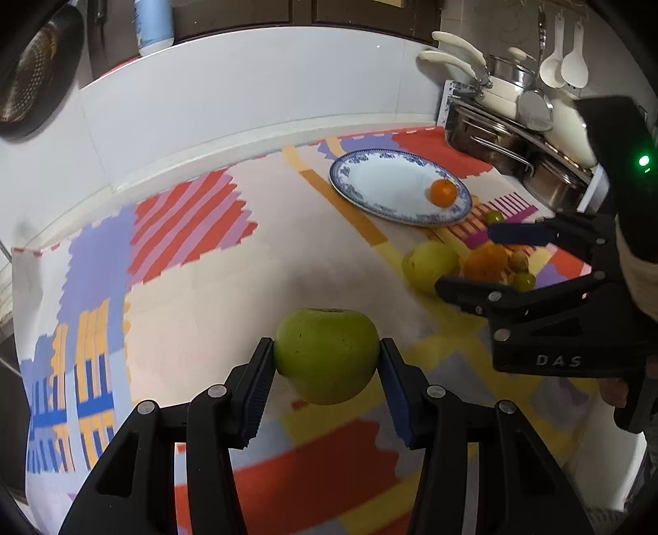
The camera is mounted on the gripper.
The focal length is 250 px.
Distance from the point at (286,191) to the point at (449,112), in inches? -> Around 18.3 in
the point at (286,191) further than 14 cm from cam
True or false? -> True
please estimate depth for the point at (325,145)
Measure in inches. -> Around 16.7 in
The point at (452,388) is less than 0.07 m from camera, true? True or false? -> False
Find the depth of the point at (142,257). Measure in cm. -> Around 25.9 cm
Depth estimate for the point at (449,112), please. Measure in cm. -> Around 45.9 cm
